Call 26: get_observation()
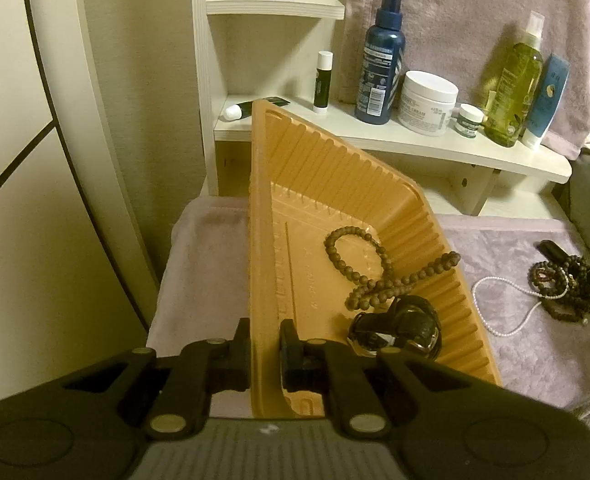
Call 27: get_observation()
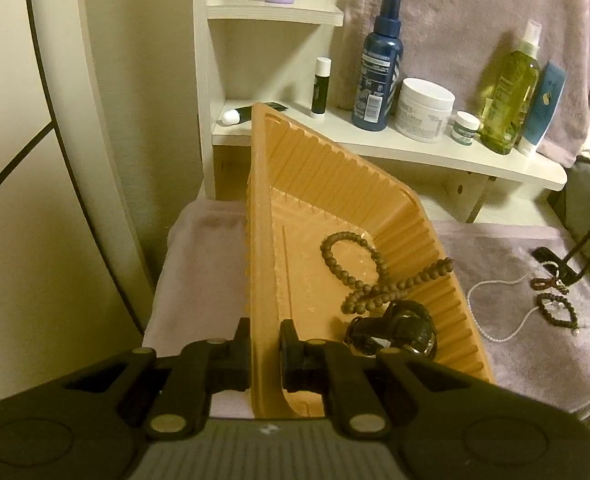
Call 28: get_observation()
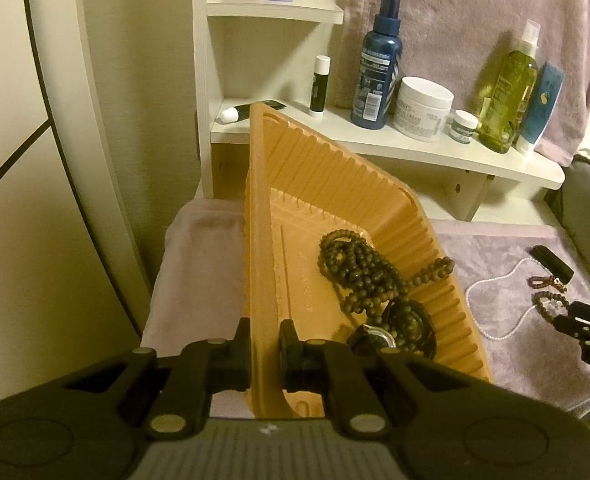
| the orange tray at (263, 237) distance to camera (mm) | 165 |
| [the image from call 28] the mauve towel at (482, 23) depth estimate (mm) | 293 |
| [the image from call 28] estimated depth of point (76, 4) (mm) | 241 |
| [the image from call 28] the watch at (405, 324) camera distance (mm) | 254 |
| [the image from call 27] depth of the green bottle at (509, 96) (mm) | 325 |
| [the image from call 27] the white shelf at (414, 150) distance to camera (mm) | 343 |
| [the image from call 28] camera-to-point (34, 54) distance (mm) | 261 |
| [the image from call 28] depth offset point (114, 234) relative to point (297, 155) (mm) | 184 |
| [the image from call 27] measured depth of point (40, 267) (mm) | 339 |
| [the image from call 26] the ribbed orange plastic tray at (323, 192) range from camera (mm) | 333 |
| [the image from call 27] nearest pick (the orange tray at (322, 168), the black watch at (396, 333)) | black watch |
